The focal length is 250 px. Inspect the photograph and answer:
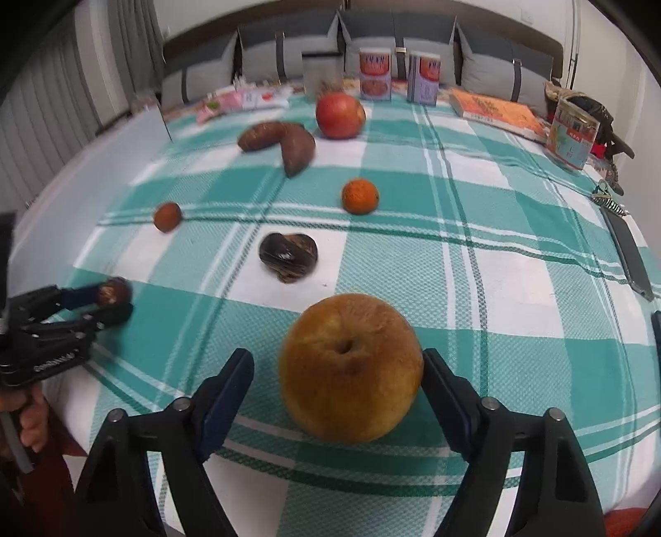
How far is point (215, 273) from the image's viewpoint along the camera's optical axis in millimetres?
182

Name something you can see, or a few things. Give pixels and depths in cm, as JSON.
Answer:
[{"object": "yellow-brown pear", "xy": [351, 368], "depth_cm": 8.7}]

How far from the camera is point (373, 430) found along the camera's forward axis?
0.277 ft

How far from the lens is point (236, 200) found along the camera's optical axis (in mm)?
235

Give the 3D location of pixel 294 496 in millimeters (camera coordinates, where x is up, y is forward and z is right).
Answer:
(-110, 96, -20)

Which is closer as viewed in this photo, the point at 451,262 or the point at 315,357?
the point at 315,357

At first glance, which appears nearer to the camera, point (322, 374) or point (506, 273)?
point (322, 374)

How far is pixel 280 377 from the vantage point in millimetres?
98

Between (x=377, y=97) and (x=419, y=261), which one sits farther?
(x=377, y=97)

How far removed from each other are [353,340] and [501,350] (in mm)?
107

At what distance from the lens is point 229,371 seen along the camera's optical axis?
89 millimetres

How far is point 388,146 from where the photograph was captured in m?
0.28

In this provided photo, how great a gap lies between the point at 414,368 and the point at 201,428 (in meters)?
0.08

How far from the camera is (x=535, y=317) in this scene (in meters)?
0.14

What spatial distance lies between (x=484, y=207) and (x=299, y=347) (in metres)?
0.22

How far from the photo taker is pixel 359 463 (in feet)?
0.35

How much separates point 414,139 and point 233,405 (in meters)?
0.36

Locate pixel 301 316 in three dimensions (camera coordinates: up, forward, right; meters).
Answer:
(-0.014, 0.109, -0.014)
